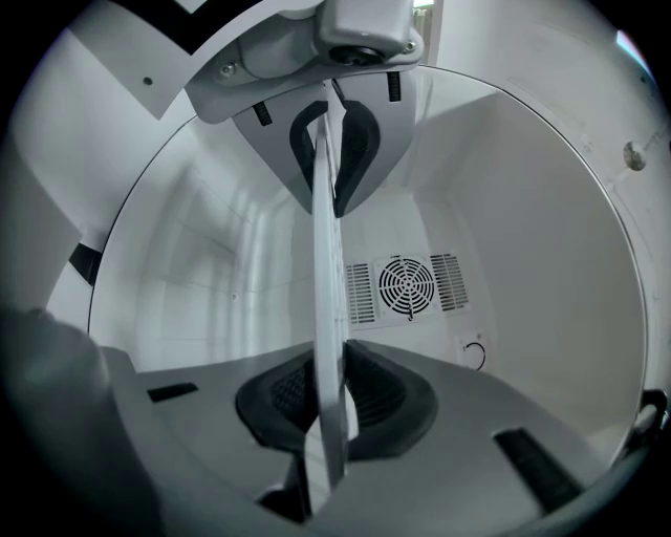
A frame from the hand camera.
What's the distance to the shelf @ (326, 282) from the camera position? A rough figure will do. 8 cm.
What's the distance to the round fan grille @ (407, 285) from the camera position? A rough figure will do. 23 cm.
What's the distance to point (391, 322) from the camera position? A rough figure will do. 22 cm.
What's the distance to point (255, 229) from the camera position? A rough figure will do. 28 cm.
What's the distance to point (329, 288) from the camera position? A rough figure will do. 8 cm.
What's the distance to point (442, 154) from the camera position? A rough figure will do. 20 cm.
